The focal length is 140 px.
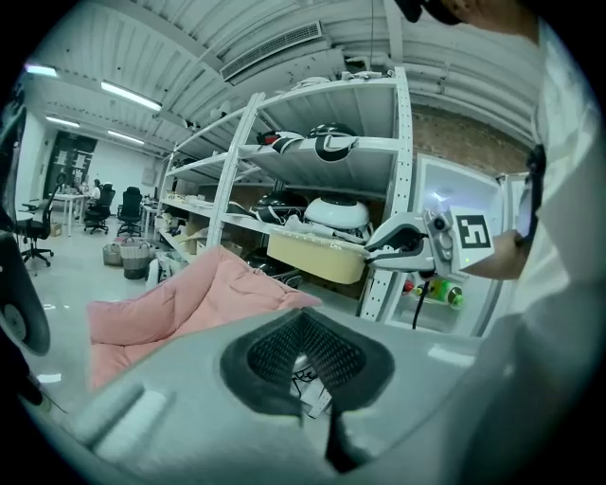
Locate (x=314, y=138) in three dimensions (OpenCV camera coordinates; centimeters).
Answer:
(4.9, -44.0, 54.5)

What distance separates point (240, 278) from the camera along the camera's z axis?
505 millimetres

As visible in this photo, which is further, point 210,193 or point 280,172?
point 210,193

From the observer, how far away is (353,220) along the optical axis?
0.609 metres

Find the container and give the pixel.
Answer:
(317,255)

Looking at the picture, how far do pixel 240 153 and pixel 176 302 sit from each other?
0.879 m

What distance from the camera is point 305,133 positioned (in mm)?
1032

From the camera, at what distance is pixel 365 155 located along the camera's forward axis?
54.2 cm

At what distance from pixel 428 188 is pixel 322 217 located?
64.2 centimetres

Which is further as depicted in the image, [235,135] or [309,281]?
[309,281]

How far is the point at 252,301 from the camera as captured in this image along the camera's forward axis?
0.433m

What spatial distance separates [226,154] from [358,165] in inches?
34.26

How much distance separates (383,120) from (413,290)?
1.032 metres

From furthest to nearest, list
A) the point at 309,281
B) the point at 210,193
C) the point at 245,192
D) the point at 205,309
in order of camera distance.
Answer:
the point at 210,193 > the point at 245,192 > the point at 309,281 > the point at 205,309

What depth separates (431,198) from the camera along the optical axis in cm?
65.8

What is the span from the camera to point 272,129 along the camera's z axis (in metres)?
1.023

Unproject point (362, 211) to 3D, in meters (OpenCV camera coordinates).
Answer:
(0.281, -0.136, 0.652)

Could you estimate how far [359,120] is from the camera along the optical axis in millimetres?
753
